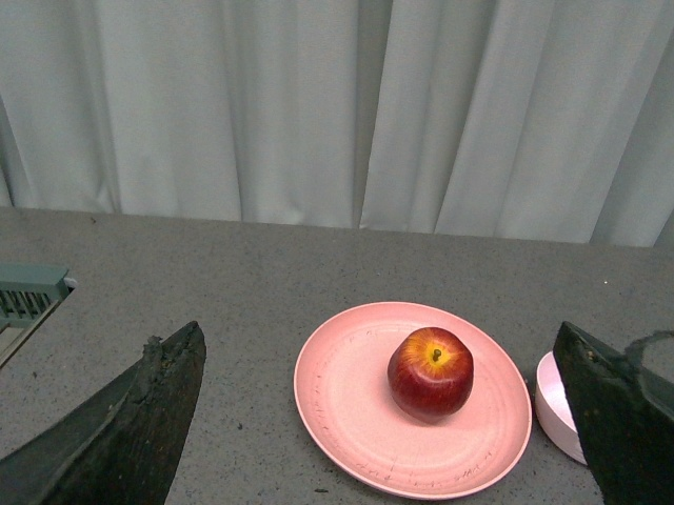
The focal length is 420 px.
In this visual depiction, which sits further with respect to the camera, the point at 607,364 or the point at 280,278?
the point at 280,278

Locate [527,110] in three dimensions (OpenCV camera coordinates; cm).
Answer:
(27.4, -21.3, 60.0)

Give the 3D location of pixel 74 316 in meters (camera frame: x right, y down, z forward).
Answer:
(-0.316, 0.069, 0.504)

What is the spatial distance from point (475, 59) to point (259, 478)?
22.34 inches

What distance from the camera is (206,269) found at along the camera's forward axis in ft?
1.937

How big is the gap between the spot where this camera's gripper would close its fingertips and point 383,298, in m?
0.460

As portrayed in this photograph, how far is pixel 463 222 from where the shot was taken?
2.273 ft

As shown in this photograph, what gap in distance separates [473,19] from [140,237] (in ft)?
1.863

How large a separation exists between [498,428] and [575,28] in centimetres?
50.8

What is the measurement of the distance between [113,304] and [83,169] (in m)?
0.286

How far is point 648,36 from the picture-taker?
1.781 feet

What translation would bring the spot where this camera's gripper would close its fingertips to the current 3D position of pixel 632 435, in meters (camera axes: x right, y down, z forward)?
(0.043, 0.013, -0.027)

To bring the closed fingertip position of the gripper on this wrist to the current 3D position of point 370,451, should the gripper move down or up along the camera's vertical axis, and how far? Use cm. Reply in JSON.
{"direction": "down", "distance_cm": 15.2}

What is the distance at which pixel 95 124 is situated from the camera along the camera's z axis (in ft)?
2.127

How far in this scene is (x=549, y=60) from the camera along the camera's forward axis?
56.2 centimetres

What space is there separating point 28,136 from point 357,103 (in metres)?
0.504

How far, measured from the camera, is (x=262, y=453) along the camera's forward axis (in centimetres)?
36.8

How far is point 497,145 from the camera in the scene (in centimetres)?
61.6

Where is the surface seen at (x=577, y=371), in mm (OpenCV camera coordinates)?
(52, 24, 89)

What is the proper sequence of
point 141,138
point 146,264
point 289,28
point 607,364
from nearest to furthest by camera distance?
1. point 607,364
2. point 289,28
3. point 146,264
4. point 141,138

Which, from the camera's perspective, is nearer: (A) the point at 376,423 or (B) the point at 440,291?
(A) the point at 376,423

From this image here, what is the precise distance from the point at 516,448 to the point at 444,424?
0.212 feet

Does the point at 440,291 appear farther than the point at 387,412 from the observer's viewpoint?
Yes

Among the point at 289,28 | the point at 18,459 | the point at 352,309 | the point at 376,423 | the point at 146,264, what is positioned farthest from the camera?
the point at 146,264

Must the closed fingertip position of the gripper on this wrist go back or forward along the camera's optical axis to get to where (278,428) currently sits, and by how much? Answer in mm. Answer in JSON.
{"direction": "forward", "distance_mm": 287}

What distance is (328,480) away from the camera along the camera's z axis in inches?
13.90

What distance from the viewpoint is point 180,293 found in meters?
0.547
